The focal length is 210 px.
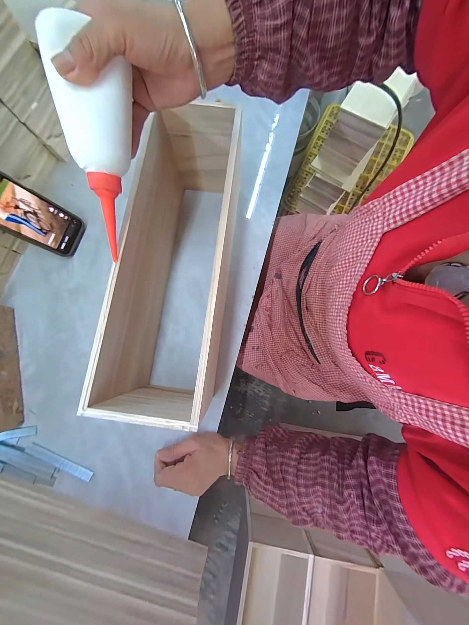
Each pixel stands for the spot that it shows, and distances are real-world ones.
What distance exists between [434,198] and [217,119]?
0.948ft

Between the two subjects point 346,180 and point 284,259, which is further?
point 346,180

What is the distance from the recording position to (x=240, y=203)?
42.0 cm

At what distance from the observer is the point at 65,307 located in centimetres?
38.7

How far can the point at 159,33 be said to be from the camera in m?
0.163

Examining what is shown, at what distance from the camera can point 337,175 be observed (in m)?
0.663

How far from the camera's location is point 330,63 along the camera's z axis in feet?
0.711

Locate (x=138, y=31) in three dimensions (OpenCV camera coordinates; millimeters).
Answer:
(-72, -210, 158)

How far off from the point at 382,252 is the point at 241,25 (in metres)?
0.225

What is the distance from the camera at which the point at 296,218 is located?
1.719 feet

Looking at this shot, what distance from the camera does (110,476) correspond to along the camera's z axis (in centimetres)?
33.6

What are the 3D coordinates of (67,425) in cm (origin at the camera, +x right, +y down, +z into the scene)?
(-28.0, 19.0, 35.5)

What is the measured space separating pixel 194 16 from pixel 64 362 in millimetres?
466

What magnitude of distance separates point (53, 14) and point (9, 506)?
0.543 metres

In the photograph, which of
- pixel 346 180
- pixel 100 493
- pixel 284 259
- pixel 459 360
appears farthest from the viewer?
pixel 346 180

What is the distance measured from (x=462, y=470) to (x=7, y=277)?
2.135 ft

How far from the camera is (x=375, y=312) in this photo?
0.607 feet

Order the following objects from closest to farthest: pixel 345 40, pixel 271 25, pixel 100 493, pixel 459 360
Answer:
pixel 459 360 < pixel 271 25 < pixel 345 40 < pixel 100 493

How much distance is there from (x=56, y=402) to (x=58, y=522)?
0.538ft

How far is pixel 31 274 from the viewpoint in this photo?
0.394m

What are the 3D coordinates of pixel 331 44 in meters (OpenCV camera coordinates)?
(0.091, -0.252, 0.198)

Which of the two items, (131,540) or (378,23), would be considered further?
(131,540)

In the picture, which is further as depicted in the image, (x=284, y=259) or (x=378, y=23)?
(x=284, y=259)
